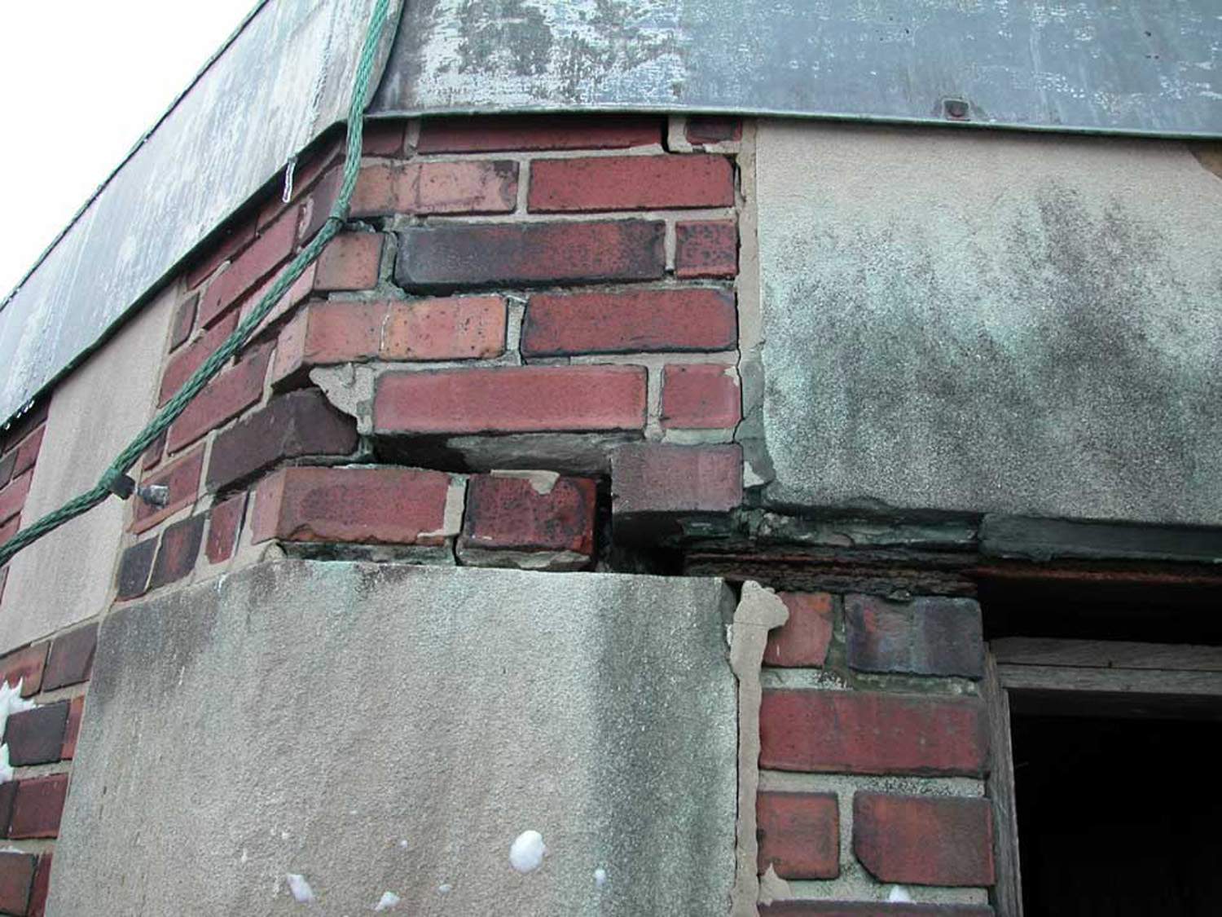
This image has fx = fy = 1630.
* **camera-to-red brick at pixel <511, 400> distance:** 1.20 metres
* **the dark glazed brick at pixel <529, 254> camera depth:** 1.24 metres
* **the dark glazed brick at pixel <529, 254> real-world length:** 0.20 metres
